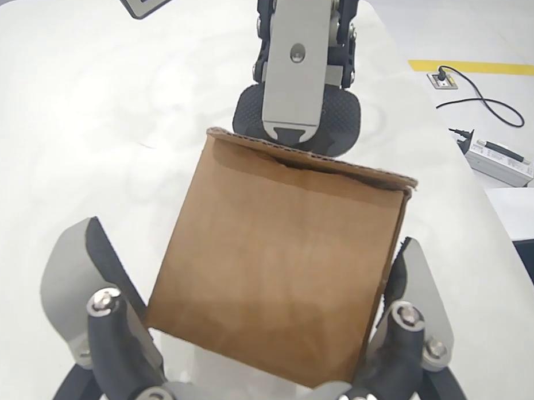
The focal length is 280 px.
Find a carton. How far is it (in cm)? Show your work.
Position in the image: (280, 256)
Edges: (176, 222), (383, 290)
Size in pixels = √((383 - 176)² + (290 - 222)²) = 218 px
Physical size ≈ 8.4 cm
Depth = focal length × physical size / size in pixels = 280 × 8.4 / 218 = 10.8 cm
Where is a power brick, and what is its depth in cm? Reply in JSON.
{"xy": [499, 162], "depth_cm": 95.9}
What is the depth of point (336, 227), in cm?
10.9
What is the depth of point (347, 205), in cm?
11.0
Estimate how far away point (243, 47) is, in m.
0.33
